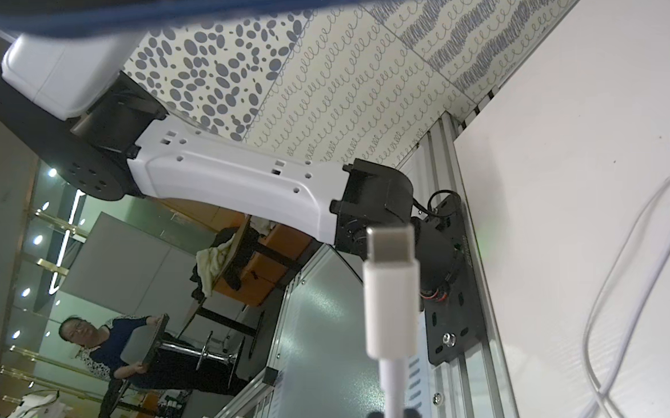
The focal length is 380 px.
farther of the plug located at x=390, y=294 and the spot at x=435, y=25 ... spot at x=435, y=25
